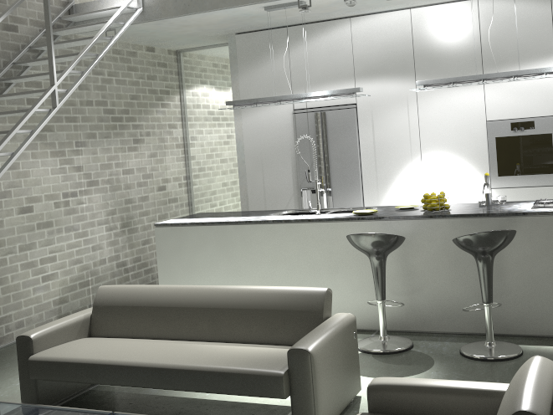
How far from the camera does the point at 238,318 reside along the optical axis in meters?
4.92

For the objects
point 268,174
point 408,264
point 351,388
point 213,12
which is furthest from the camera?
point 268,174

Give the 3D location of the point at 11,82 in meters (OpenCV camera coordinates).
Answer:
(-2.48, -1.17, 6.83)

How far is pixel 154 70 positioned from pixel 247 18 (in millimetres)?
1952

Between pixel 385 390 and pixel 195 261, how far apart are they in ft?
12.6

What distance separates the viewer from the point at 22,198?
278 inches

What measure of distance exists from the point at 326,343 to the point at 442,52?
14.7 ft

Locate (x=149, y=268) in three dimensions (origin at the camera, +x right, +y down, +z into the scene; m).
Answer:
(-1.54, 0.73, 9.03)

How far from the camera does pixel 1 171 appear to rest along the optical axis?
5.60 metres

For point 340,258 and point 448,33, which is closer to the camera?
point 340,258

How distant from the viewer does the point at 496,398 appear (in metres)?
3.21

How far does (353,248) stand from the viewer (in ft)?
20.9

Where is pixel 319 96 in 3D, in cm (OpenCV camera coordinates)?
(40, -105, 698)

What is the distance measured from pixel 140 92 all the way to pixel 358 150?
2779 millimetres

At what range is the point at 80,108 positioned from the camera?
7897 mm

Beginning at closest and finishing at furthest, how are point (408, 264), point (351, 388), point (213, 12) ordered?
point (351, 388), point (408, 264), point (213, 12)

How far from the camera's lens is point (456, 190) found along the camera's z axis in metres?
7.86

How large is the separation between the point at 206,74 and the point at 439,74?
3226 millimetres

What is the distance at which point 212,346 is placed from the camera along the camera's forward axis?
15.6 ft

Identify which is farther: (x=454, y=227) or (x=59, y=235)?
(x=59, y=235)

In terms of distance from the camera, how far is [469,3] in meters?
7.59

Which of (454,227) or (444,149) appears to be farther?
(444,149)

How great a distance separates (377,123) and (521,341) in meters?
3.13
